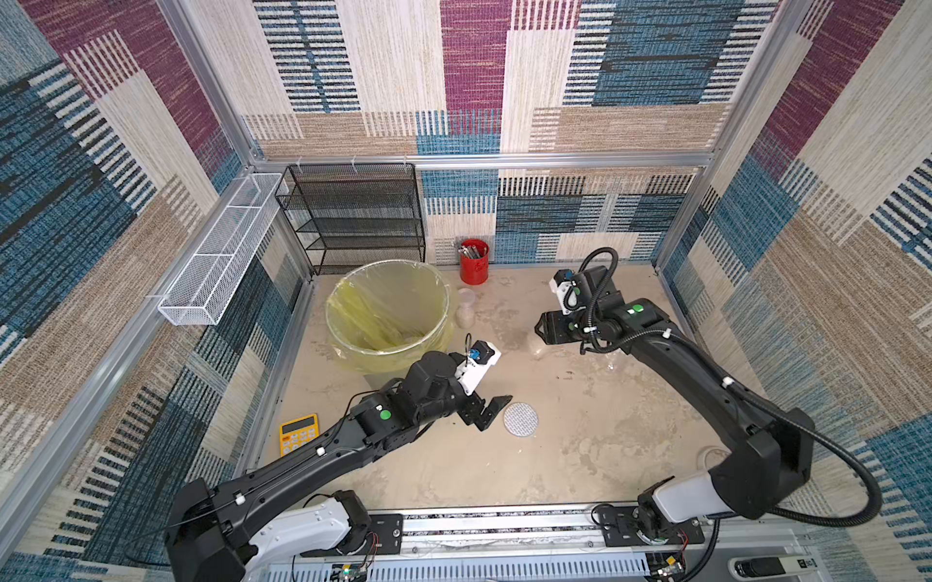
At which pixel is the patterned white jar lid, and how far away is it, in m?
(520, 419), 0.893 m
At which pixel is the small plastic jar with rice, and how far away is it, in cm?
(465, 314), 104.1 cm
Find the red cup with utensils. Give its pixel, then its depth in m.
(474, 253), 1.058 m
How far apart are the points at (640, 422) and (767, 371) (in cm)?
29.7
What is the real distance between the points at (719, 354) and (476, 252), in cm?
71.7
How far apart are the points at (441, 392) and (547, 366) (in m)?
0.52
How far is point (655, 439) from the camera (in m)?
0.87
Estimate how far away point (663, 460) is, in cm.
84.8
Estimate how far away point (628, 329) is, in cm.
55.0
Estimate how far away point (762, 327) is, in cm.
84.2
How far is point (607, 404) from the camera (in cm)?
93.0
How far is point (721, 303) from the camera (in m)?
0.98
